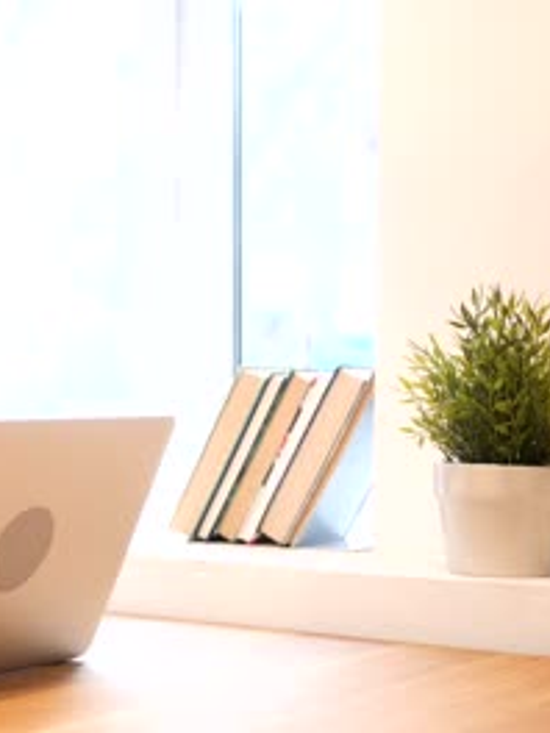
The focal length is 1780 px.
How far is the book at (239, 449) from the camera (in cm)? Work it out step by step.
Endpoints: (279, 370), (203, 541)
Real size ≈ 24.0 cm
Apparent size = √((279 - 203)² + (541 - 370)²) = 187 px
Distance = focal length × real size / apparent size = 1780 × 24.0 / 187 = 228.4 cm
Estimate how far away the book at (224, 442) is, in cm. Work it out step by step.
Endpoints: (254, 370), (181, 533)
Real size ≈ 23.4 cm
Apparent size = √((254 - 181)² + (533 - 370)²) = 179 px
Distance = focal length × real size / apparent size = 1780 × 23.4 / 179 = 232.7 cm
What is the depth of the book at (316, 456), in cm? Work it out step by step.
Endpoints: (362, 369), (273, 543)
Real size ≈ 24.5 cm
Apparent size = √((362 - 273)² + (543 - 369)²) = 195 px
Distance = focal length × real size / apparent size = 1780 × 24.5 / 195 = 223.6 cm
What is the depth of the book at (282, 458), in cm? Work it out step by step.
Endpoints: (324, 371), (244, 543)
Real size ≈ 24.1 cm
Apparent size = √((324 - 244)² + (543 - 371)²) = 190 px
Distance = focal length × real size / apparent size = 1780 × 24.1 / 190 = 225.8 cm
